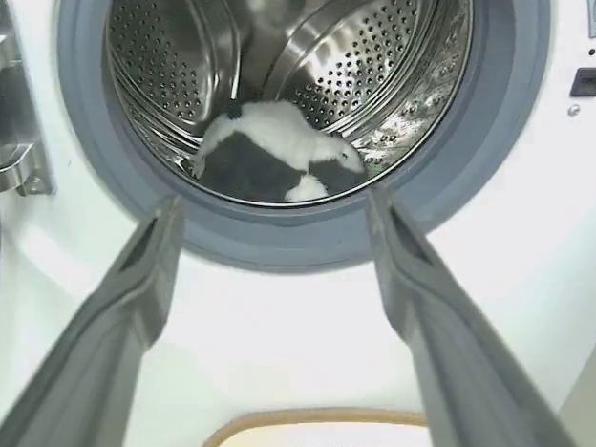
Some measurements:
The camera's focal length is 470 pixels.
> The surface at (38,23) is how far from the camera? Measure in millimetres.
approx. 272 millimetres
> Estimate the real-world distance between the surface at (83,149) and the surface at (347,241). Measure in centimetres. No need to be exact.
approx. 23 centimetres
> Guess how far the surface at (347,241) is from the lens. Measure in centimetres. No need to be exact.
approx. 42 centimetres
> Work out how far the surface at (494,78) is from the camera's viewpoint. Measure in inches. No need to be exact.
approx. 14 inches
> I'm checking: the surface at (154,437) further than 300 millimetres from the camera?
yes
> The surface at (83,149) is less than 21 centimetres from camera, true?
no
